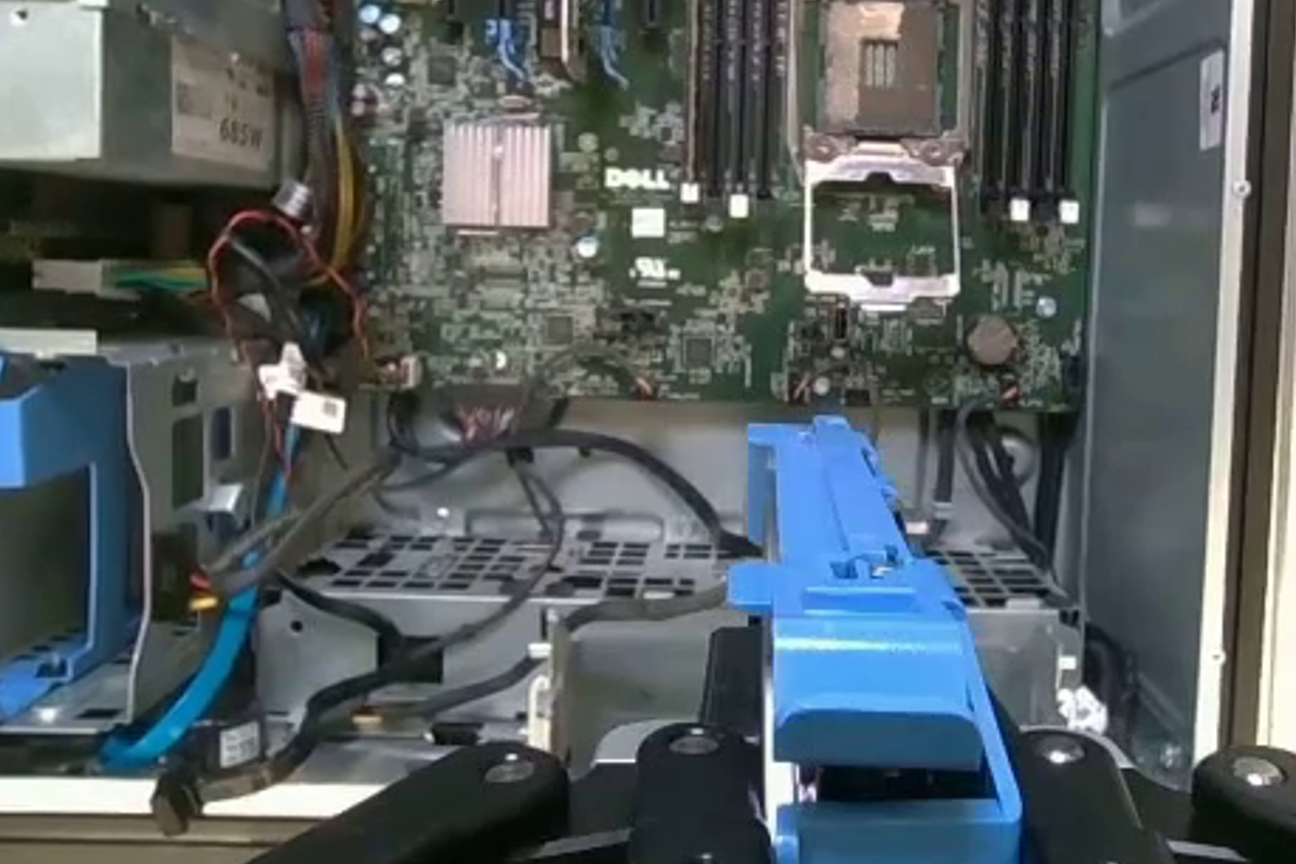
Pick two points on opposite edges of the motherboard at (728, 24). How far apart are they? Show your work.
Physical size ≈ 30.9 cm
Opposite edges: (352, 9), (1096, 40)
Size in the image = sqrt((1096 - 352)^2 + (40 - 9)^2) = 745 px
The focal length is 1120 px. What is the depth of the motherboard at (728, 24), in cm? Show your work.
Depth = focal length * physical size / size in the image = 1120 * 30.9 / 745 = 46.5 cm
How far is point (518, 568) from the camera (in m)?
0.436
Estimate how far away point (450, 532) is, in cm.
48.8
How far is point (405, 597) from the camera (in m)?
0.397
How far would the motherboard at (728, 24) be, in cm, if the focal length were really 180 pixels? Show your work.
Depth = focal length * physical size / size in the image = 180 * 30.9 / 745 = 7.5 cm
